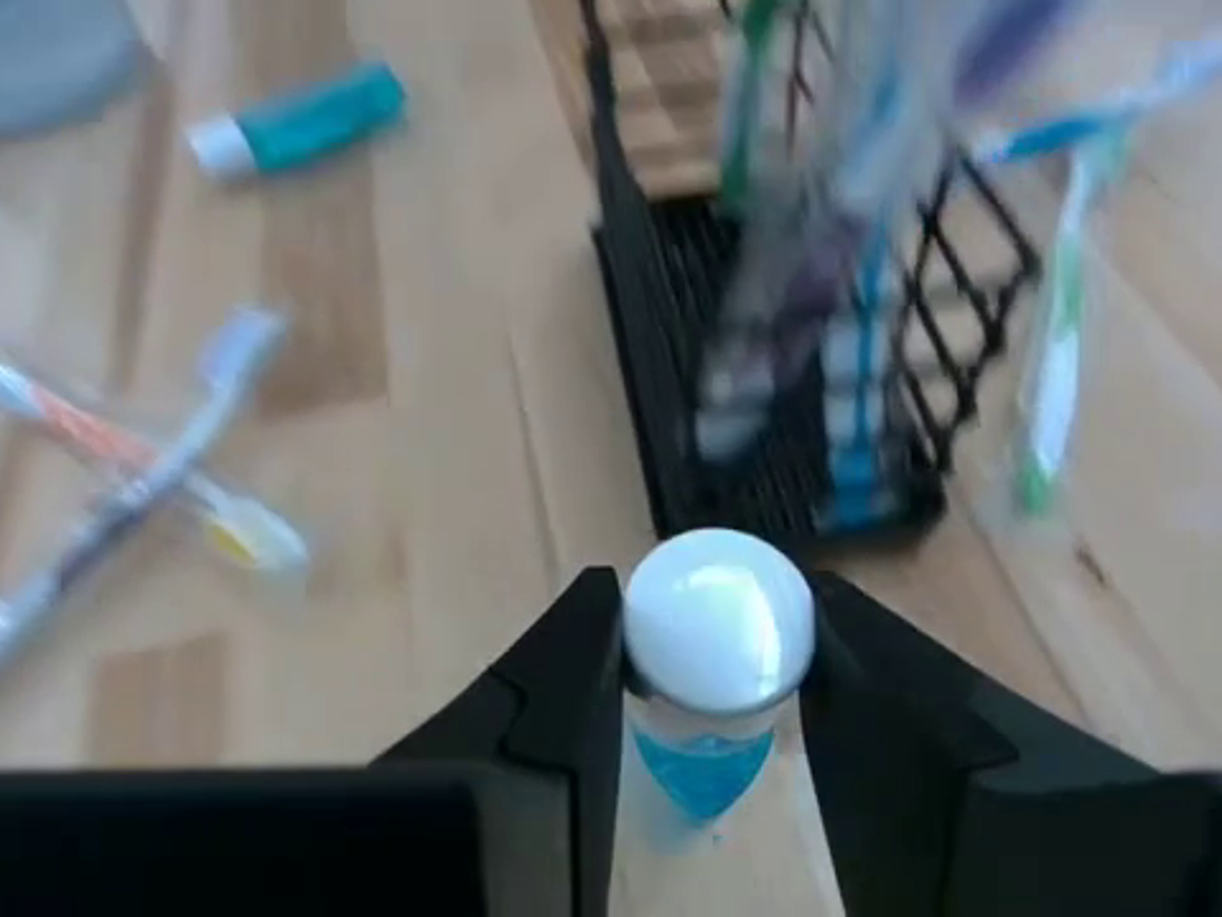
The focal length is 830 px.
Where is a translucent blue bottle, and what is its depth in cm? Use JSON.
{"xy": [260, 141], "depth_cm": 34.4}
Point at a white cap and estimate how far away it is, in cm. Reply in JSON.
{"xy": [719, 597], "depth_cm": 9.3}
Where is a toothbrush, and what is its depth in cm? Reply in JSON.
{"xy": [16, 615], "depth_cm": 22.7}
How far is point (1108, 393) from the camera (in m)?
0.26
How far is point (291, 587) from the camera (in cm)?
24.1
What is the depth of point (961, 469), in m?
0.25
